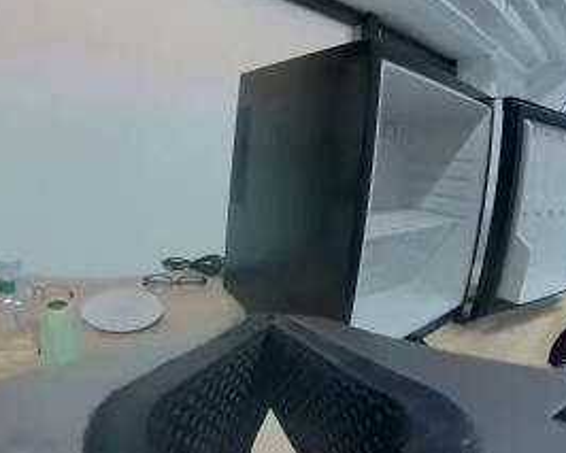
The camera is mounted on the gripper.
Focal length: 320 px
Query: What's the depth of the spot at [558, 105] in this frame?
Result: 2.179 meters
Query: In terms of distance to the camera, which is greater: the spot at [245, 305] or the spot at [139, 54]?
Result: the spot at [139, 54]
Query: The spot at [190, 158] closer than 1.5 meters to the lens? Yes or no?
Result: yes
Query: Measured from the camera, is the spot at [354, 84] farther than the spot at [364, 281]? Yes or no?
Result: no
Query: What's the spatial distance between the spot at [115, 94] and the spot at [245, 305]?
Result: 0.754 meters
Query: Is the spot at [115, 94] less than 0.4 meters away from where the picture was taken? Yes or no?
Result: no
